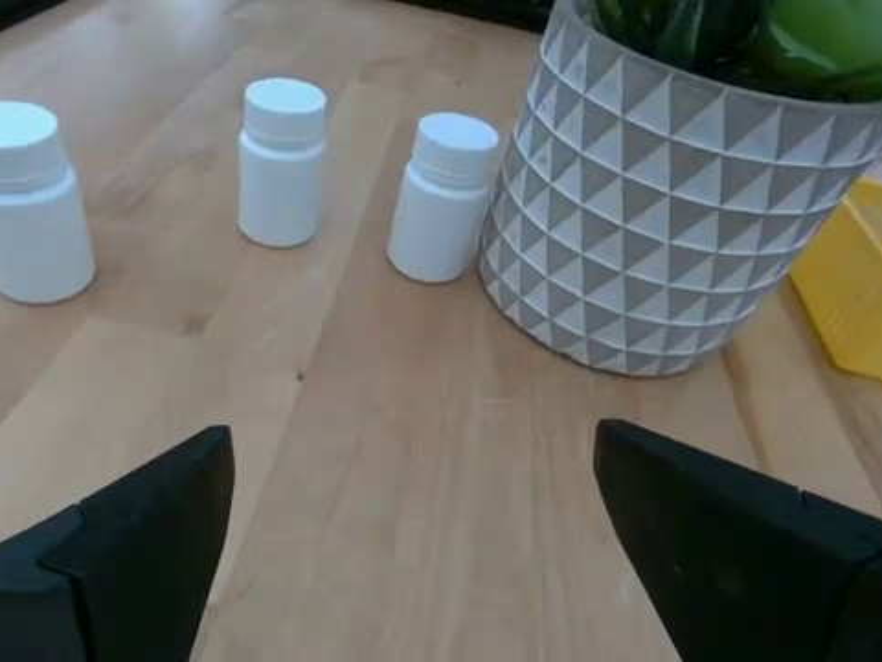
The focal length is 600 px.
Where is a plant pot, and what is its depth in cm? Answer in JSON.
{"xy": [675, 177], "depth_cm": 20.1}
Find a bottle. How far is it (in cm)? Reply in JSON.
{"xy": [17, 182], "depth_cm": 20.9}
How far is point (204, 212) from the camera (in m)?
0.309
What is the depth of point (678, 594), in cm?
8.3
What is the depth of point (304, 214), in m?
0.285
